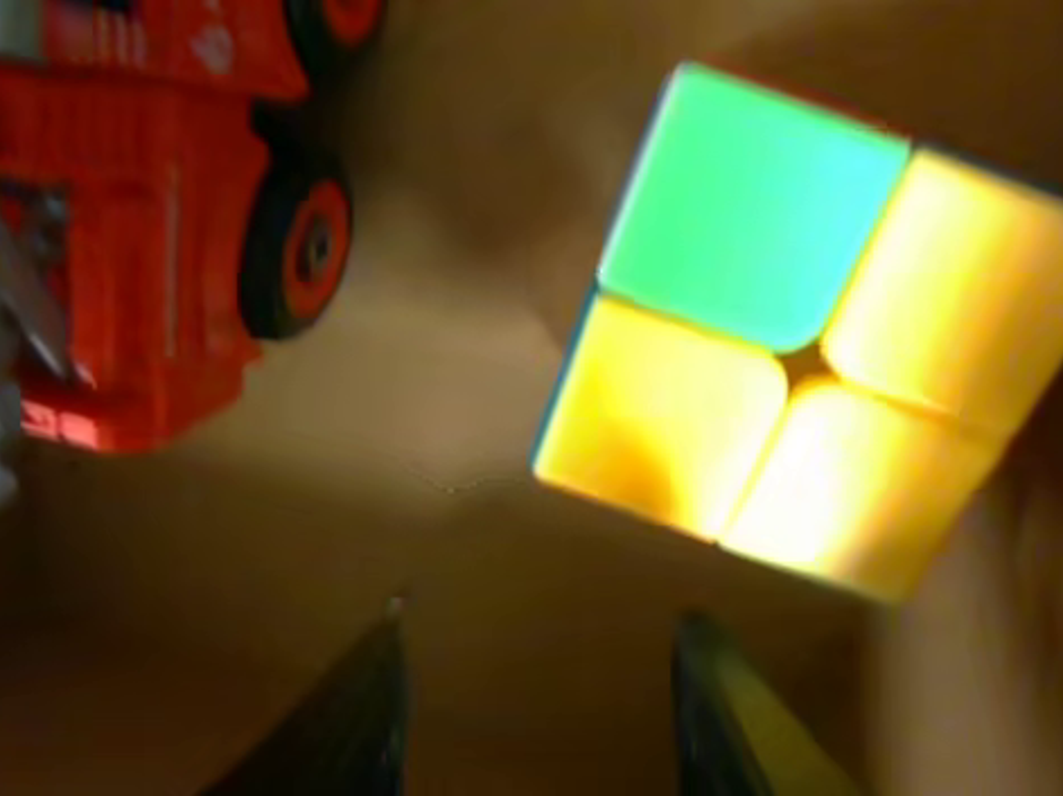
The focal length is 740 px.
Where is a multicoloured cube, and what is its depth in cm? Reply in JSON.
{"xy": [820, 244], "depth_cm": 7.9}
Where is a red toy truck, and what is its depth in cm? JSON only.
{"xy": [123, 138], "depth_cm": 8.4}
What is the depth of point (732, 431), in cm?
8.8
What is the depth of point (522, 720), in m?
0.166
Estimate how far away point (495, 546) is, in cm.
15.3
